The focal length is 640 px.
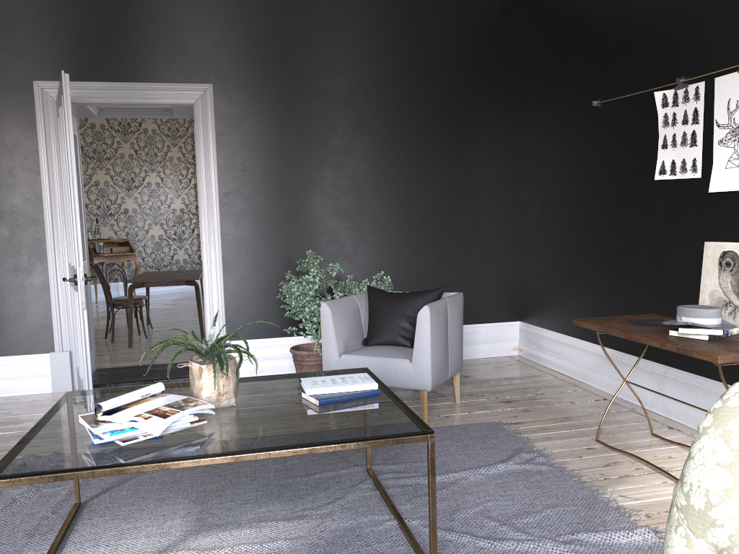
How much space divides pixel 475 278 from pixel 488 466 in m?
2.98

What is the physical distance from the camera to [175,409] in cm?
230

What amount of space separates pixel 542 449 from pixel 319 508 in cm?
139

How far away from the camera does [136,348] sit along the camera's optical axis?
7.27 meters

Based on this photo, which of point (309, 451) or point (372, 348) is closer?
point (309, 451)

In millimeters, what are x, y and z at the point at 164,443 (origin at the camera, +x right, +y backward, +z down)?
(-712, -2219, 533)

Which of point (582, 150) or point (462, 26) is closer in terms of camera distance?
point (582, 150)

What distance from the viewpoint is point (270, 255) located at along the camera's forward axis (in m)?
5.65

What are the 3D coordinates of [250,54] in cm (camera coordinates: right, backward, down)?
(-101, -546, -201)

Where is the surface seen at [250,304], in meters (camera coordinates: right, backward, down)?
(-1.05, -5.65, 0.13)

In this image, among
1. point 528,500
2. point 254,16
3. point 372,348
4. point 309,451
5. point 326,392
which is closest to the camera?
point 309,451

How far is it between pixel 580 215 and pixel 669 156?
43.2 inches

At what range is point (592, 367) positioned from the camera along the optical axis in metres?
4.99

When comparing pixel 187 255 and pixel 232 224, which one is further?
pixel 187 255

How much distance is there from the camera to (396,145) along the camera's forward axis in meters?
5.81

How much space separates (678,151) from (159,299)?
10615 mm

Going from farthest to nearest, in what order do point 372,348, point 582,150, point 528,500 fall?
point 582,150 > point 372,348 > point 528,500

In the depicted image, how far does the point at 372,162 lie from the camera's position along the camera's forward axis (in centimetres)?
578

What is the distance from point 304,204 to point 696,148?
10.3 feet

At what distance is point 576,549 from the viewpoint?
8.14ft

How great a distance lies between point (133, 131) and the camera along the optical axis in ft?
42.7

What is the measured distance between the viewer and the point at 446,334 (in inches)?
165

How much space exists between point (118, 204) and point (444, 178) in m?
9.01
